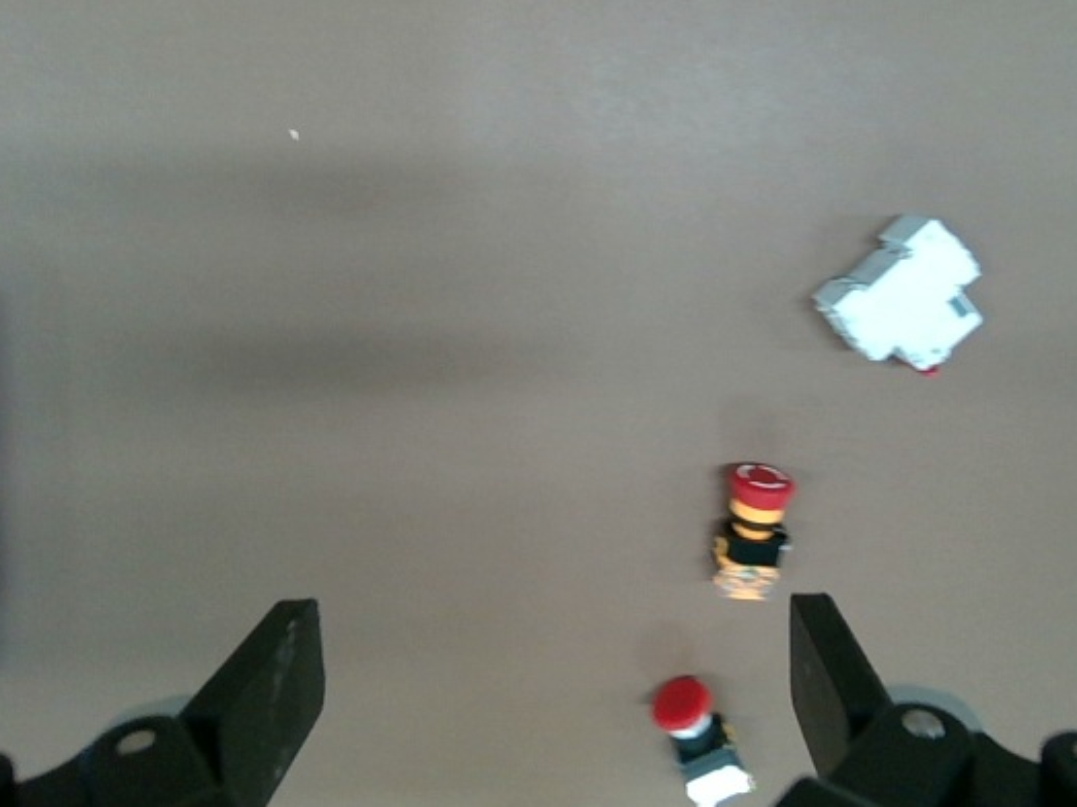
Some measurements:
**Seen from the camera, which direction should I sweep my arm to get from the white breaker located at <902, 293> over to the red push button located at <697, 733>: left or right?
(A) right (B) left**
B

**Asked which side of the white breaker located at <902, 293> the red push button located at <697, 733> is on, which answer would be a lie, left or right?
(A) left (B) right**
B

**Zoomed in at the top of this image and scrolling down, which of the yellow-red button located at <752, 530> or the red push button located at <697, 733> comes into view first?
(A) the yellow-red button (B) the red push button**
A

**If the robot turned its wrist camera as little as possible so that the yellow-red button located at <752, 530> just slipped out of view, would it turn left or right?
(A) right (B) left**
B

